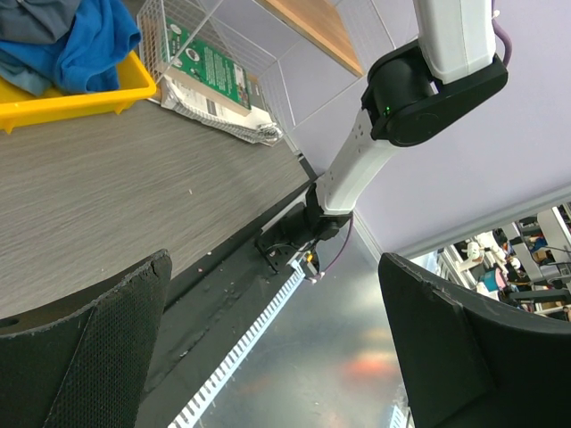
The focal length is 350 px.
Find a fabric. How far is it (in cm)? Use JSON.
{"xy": [80, 62], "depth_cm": 43.0}
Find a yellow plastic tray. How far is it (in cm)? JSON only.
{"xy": [22, 109], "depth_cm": 36.4}
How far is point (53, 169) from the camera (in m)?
0.42
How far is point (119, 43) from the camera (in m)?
0.48
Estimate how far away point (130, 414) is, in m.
0.10
